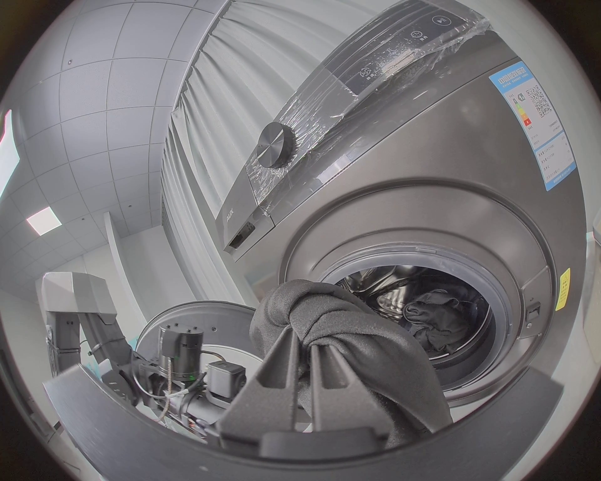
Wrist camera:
### Which of the two, the garment located at [351, 337] or the point at [266, 274], is further from the camera?
The point at [266, 274]

### What's the length of the vector from the point at [341, 167] to the garment located at [351, 337]?
155 millimetres

### When you look at this photo, can you tell me which of the two, the point at [387, 350] or the point at [272, 166], is positioned farther away from the camera that took it?
The point at [272, 166]

### So how far away from us is the point at [176, 294] in this picture?
3238 millimetres

### Distance from camera: which is greater, the point at [418, 250] or the point at [204, 209]?
The point at [204, 209]

### Not the pixel distance, the real one: how far is the point at [272, 166] from the point at [418, 250]?
194 millimetres

